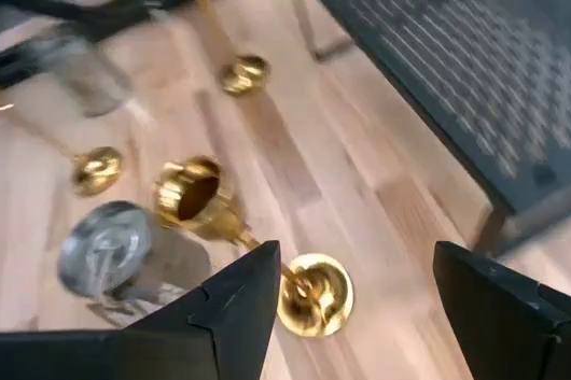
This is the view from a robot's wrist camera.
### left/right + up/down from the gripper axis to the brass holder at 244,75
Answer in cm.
12.2 centimetres left / 4.2 centimetres up

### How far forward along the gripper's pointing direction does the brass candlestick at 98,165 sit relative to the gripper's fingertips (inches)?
about 11.8 inches

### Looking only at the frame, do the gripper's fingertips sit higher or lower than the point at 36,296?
higher

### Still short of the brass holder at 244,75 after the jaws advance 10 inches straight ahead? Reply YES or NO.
YES

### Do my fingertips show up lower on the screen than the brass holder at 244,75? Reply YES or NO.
YES

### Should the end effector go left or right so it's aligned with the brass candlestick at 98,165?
left

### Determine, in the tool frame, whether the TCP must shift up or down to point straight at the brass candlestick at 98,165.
down

